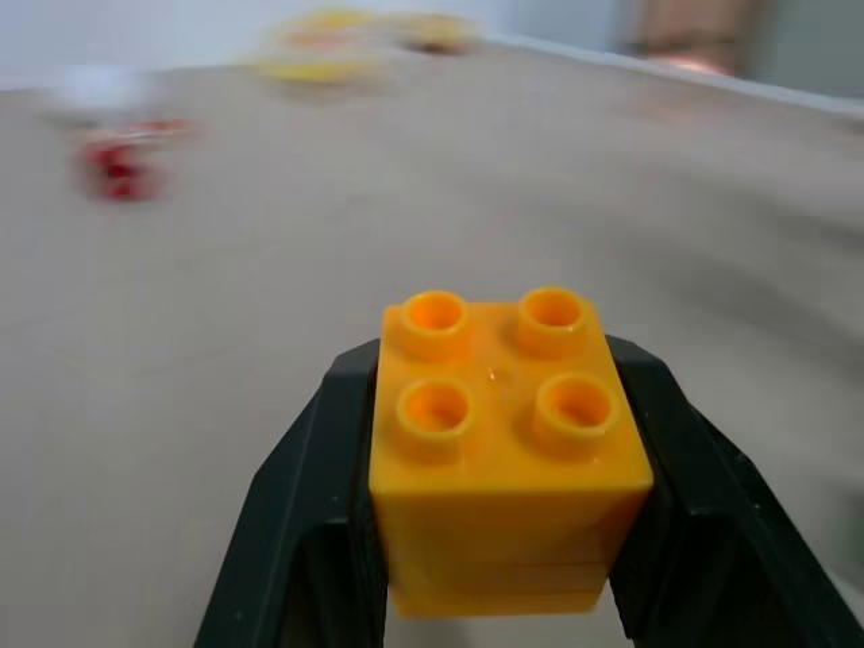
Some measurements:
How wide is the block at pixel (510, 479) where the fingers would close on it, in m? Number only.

0.03

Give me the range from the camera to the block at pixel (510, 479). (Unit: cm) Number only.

6

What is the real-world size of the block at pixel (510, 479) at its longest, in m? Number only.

0.05

